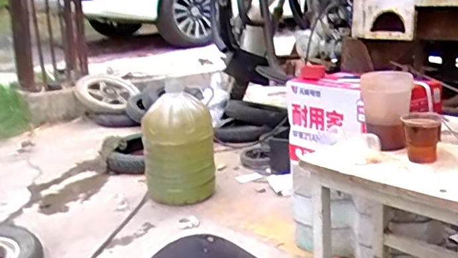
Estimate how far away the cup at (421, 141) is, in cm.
83.5
